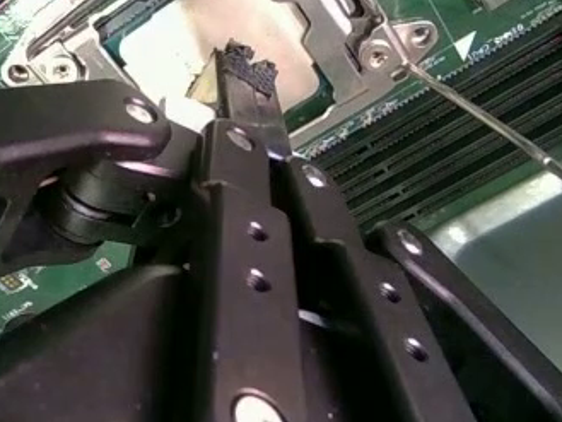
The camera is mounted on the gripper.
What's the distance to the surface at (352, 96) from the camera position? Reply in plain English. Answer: The depth is 18.4cm.
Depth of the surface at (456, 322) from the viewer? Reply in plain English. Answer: Close to 11.2cm.
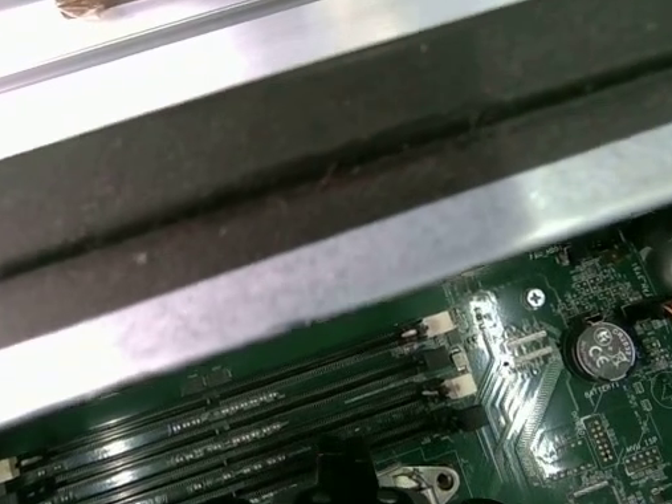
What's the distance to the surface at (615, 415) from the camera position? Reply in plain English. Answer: The depth is 18.3cm.
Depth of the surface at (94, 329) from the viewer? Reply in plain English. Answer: Close to 3.6cm.
